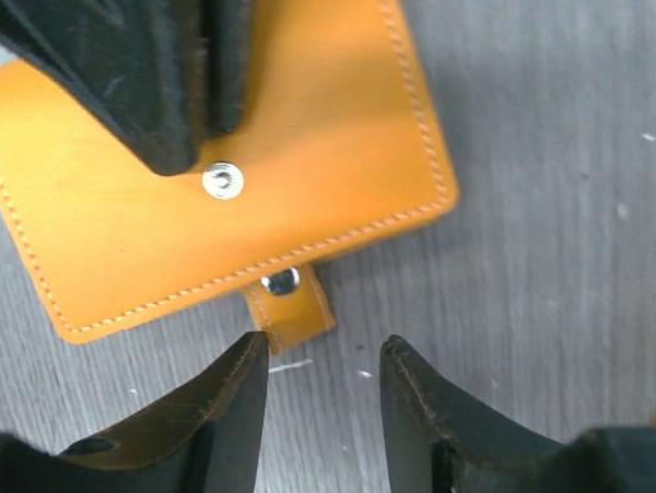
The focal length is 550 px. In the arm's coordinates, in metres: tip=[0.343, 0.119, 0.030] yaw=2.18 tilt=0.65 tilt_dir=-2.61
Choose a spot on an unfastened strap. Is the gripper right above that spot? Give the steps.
Unfastened strap: at (295, 317)
Going straight down, the gripper lands at: (319, 338)
Error right in the image ~ -0.006 m
Error up in the image ~ 0.007 m
Image right, in the arm's axes = (cos(yaw), sin(yaw)) = (cos(2.18), sin(2.18)) = (-0.572, 0.820)
Image up, in the arm's axes = (-sin(yaw), cos(yaw)) = (-0.820, -0.572)
Move = error right * image right + error up * image up = -0.006 * (-0.572, 0.820) + 0.007 * (-0.820, -0.572) = (-0.002, -0.009) m
Goal = tip + move = (0.343, 0.119) + (-0.002, -0.009) = (0.341, 0.110) m
Distance to move = sqrt((-0.002)**2 + (-0.009)**2) = 0.009 m
Lined up (within 0.02 m)? 0.009 < 0.02, so yes
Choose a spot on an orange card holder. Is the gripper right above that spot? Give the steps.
Orange card holder: at (328, 175)
Going straight down, the gripper lands at: (319, 338)
Error right in the image ~ 0.002 m
Error up in the image ~ 0.046 m
Image right, in the arm's axes = (cos(yaw), sin(yaw)) = (cos(2.18), sin(2.18)) = (-0.572, 0.820)
Image up, in the arm's axes = (-sin(yaw), cos(yaw)) = (-0.820, -0.572)
Move = error right * image right + error up * image up = 0.002 * (-0.572, 0.820) + 0.046 * (-0.820, -0.572) = (-0.039, -0.025) m
Goal = tip + move = (0.343, 0.119) + (-0.039, -0.025) = (0.304, 0.094) m
Distance to move = sqrt((-0.039)**2 + (-0.025)**2) = 0.046 m
Lined up (within 0.02 m)? 0.046 >= 0.02, so no
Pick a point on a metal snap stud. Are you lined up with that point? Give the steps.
Metal snap stud: at (224, 179)
Going straight down, the gripper lands at: (319, 338)
Error right in the image ~ -0.022 m
Error up in the image ~ 0.046 m
Image right, in the arm's axes = (cos(yaw), sin(yaw)) = (cos(2.18), sin(2.18)) = (-0.572, 0.820)
Image up, in the arm's axes = (-sin(yaw), cos(yaw)) = (-0.820, -0.572)
Move = error right * image right + error up * image up = -0.022 * (-0.572, 0.820) + 0.046 * (-0.820, -0.572) = (-0.025, -0.044) m
Goal = tip + move = (0.343, 0.119) + (-0.025, -0.044) = (0.318, 0.075) m
Distance to move = sqrt((-0.025)**2 + (-0.044)**2) = 0.051 m
Lined up (within 0.02 m)? 0.051 >= 0.02, so no
